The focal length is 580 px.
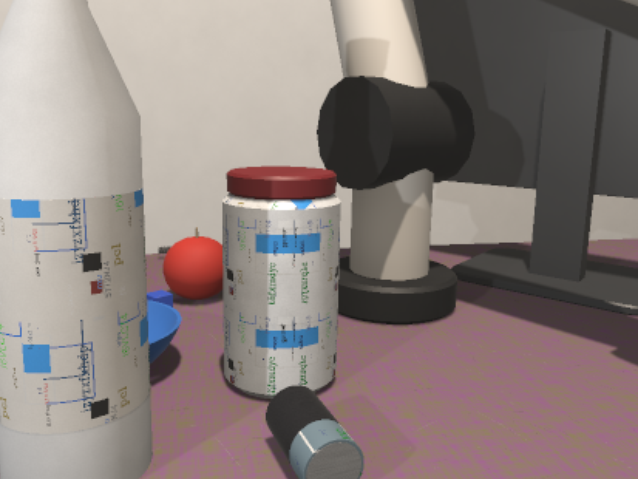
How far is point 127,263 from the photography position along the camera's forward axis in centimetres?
27.7

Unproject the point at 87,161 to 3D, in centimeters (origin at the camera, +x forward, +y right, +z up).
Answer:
(25.2, -10.2, 3.4)

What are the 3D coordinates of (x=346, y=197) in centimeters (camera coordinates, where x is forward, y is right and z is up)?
(105.1, 5.1, 7.8)

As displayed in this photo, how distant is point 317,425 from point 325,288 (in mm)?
106

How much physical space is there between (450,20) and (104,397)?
620 millimetres

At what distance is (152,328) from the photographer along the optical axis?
0.46 metres

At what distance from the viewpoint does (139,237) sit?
287 mm

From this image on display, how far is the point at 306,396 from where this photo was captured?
32.6 centimetres

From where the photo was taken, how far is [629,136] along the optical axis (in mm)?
614

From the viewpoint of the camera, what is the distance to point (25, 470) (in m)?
0.28

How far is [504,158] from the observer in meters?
0.70

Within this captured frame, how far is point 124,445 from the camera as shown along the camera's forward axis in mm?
291

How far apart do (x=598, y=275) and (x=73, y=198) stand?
60.6 centimetres

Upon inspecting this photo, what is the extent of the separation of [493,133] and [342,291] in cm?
30.7

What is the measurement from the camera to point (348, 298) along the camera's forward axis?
1.770ft

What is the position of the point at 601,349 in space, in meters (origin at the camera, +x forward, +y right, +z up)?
(0.484, 0.235, -0.092)

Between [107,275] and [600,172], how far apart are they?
0.56 meters
